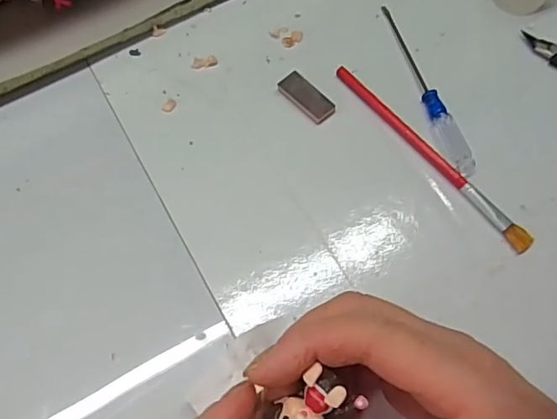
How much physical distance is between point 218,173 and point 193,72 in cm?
6.9

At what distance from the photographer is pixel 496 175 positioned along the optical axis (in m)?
0.285

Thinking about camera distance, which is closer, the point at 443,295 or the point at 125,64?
the point at 443,295

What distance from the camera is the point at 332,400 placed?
17.2cm

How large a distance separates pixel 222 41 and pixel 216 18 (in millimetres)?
19

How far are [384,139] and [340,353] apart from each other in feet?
0.493

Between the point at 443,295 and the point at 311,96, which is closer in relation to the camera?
the point at 443,295

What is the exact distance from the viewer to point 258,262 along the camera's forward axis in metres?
0.259

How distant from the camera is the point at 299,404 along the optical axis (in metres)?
0.181

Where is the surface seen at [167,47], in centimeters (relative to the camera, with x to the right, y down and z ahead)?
(-6.8, -9.9, 30.7)

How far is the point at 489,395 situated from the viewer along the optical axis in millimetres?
167

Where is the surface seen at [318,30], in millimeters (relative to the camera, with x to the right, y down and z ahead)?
(25, -113, 319)

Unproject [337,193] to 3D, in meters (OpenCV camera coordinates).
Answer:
(0.032, -0.009, 0.277)

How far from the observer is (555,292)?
0.262m

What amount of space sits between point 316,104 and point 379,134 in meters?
0.040

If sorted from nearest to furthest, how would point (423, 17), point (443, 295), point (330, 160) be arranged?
point (443, 295) → point (330, 160) → point (423, 17)

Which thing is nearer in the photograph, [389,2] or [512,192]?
[512,192]

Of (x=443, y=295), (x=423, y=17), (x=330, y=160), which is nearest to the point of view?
(x=443, y=295)

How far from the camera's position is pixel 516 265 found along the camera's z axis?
26.6 centimetres

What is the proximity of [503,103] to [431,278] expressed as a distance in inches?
4.85

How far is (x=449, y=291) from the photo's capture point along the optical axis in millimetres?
260

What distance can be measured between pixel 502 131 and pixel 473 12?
0.302ft

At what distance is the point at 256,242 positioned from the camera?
0.264 metres
